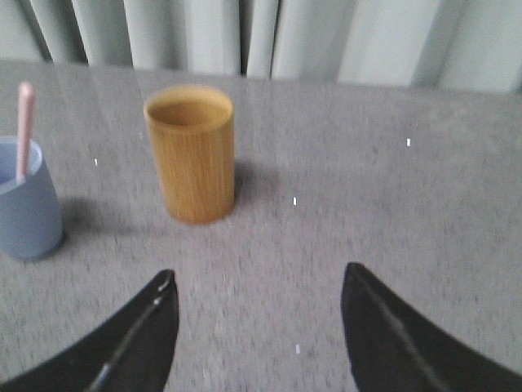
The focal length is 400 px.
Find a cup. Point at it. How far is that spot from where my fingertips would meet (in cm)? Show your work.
Where the fingertips would meet: pixel (268, 296), depth ≈ 11.7 cm
Cup: pixel (189, 118), depth ≈ 41.2 cm
Forward = object depth − fingertip depth = 41.2 − 11.7 = 29.5 cm
Right of the fingertips ≈ -7.4 cm
Down from the fingertips ≈ -10.2 cm
Distance = √(forward² + right² + down²) = √(29.5² + (-7.4)² + (-10.2)²) = 32.1 cm
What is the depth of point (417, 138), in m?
0.568
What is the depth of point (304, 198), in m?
0.472
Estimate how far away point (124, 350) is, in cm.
7.3
